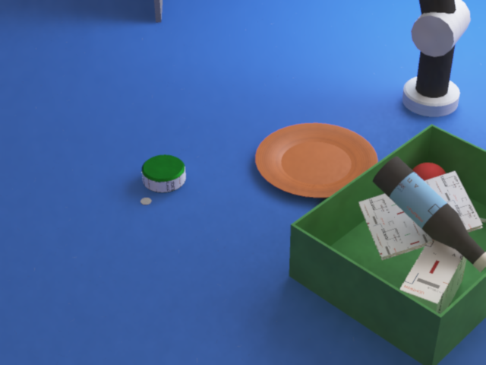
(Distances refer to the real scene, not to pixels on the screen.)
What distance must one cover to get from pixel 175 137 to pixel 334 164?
1.115 ft

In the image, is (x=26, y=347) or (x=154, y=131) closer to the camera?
(x=26, y=347)

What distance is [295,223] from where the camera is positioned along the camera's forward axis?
153.1 cm

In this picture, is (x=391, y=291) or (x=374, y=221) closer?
(x=391, y=291)

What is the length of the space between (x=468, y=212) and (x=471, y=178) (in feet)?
0.636

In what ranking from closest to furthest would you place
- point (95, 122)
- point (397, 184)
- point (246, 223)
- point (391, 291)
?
1. point (391, 291)
2. point (397, 184)
3. point (246, 223)
4. point (95, 122)

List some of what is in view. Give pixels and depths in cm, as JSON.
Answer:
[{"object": "bottle", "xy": [427, 210], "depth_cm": 149.9}]

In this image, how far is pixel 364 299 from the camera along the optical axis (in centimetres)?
147.9

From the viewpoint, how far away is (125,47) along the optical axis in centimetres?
221.4

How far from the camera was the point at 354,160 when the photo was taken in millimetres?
1850

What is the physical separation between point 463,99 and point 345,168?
376 millimetres

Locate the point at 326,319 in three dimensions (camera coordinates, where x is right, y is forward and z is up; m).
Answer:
(0.138, 1.525, -0.227)

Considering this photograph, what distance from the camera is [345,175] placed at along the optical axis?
1.817m

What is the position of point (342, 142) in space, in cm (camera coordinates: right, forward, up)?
(20.4, 189.5, 8.2)

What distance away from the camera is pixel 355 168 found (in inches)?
72.03

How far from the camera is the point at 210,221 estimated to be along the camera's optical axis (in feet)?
5.638

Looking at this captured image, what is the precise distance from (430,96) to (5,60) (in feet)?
3.239

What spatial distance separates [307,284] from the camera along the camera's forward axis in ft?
5.174
